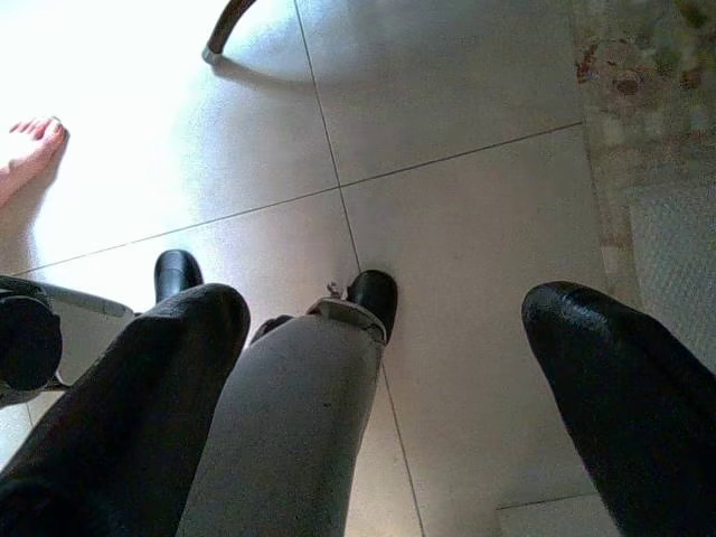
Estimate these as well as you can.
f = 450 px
What depth would a depth sensor at the camera report for point (554,104)?
a: 125.5 cm
b: 59.1 cm
c: 266.5 cm
b: 59.1 cm
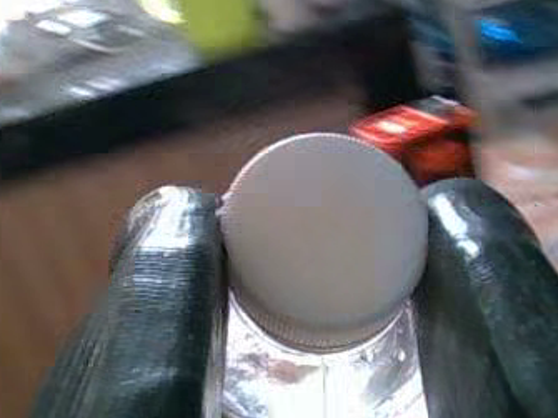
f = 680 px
What depth would a depth sensor at the camera report for point (358,267)?
a: 80.2 cm
b: 8.8 cm
c: 18.4 cm
d: 38.4 cm
b: 8.8 cm
